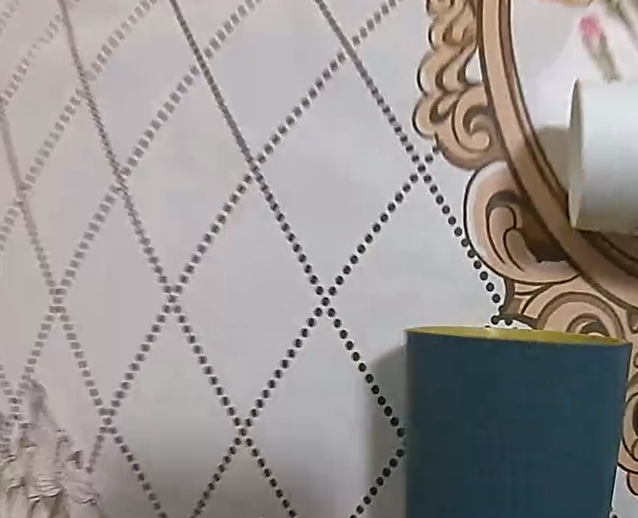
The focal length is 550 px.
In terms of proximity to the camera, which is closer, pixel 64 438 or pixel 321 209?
pixel 321 209

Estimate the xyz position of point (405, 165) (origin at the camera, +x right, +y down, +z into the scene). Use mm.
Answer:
(38, -43, 245)

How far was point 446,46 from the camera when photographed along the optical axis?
24.8 cm

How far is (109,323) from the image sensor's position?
272 mm

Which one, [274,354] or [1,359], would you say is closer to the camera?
[274,354]

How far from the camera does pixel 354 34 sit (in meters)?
0.259

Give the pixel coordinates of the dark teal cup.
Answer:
(508,487)

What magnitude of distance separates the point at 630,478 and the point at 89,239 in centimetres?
30.1

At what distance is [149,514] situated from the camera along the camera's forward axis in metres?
0.256

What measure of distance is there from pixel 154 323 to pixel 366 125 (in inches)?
5.48

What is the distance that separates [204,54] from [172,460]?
20.8cm

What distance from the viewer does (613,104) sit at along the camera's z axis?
176mm

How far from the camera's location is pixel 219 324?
0.841ft

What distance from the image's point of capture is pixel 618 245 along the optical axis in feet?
0.716

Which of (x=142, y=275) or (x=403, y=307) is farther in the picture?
(x=142, y=275)

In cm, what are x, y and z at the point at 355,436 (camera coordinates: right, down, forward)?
(1.5, 7.9, 23.5)

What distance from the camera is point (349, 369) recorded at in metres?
0.239

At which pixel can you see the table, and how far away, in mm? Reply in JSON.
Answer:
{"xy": [251, 152], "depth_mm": 263}

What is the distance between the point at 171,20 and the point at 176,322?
17.0cm
